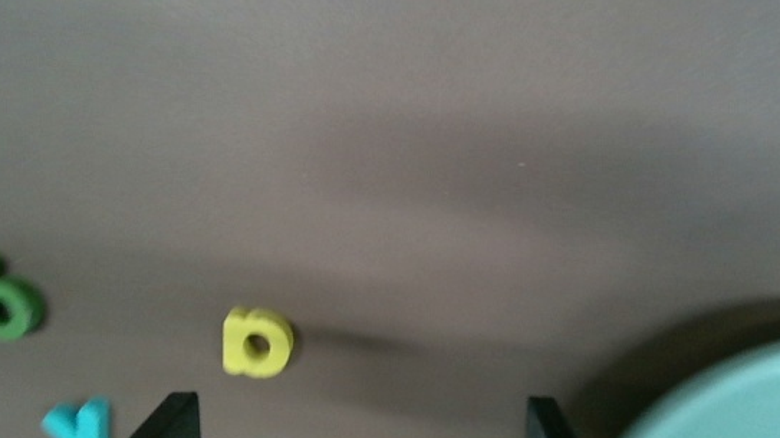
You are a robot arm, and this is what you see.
From the end effector fingertips to the green plate at (x=754, y=414) it is 0.147m.
